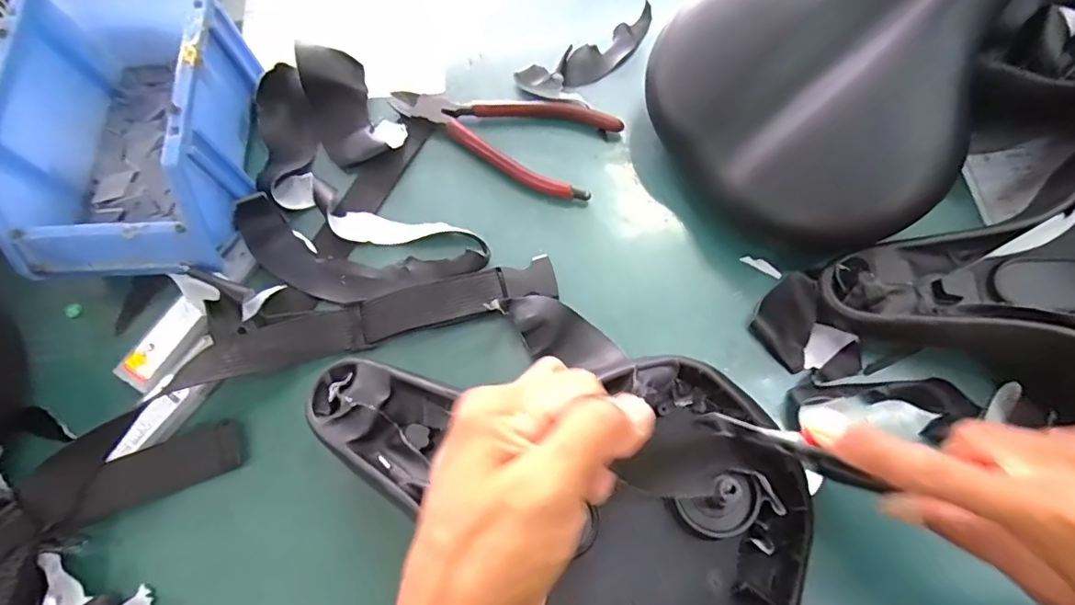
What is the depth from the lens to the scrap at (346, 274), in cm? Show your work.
Edges: (234, 217), (489, 262)
Physical size across the view ≈ 16.2 cm
Size in pixels = √((489 - 234)² + (262 - 217)²) = 259 px
Focal length ≈ 530 px
Depth = focal length · physical size / size in pixels = 530 · 16.2 / 259 = 33.2 cm
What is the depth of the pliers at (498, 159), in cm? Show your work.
Edges: (388, 100), (623, 128)
Physical size across the view ≈ 16.4 cm
Size in pixels = √((623 - 388)² + (128 - 100)²) = 237 px
Depth = focal length · physical size / size in pixels = 530 · 16.4 / 237 = 36.7 cm
